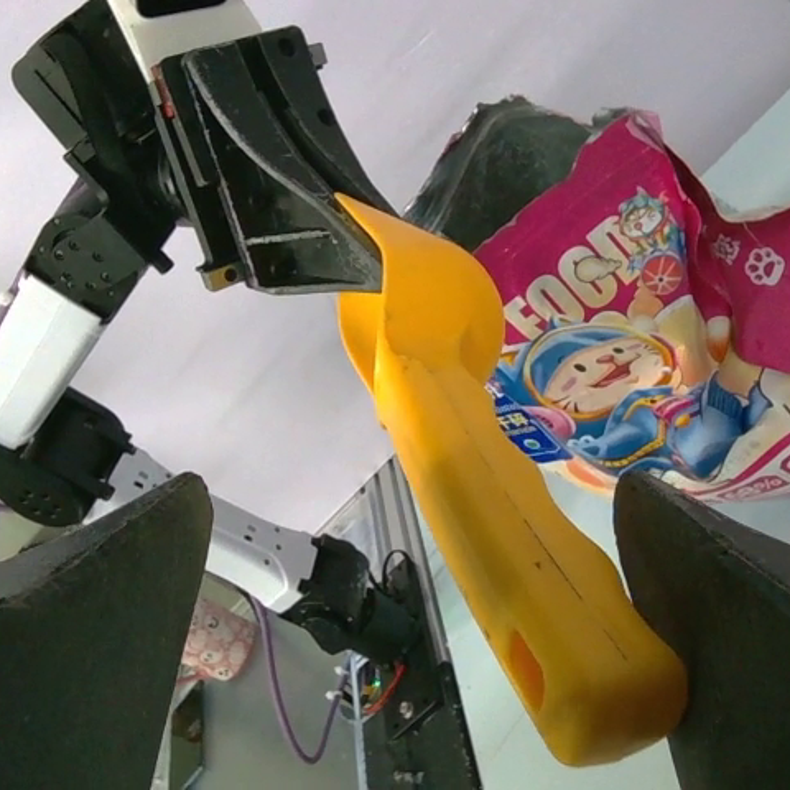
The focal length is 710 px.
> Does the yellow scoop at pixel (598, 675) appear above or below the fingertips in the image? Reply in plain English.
The yellow scoop at pixel (598, 675) appears below the fingertips in the image.
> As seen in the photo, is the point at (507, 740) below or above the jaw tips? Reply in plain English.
The point at (507, 740) appears below the jaw tips in the photo.
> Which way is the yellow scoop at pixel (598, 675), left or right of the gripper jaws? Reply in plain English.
My answer: right.
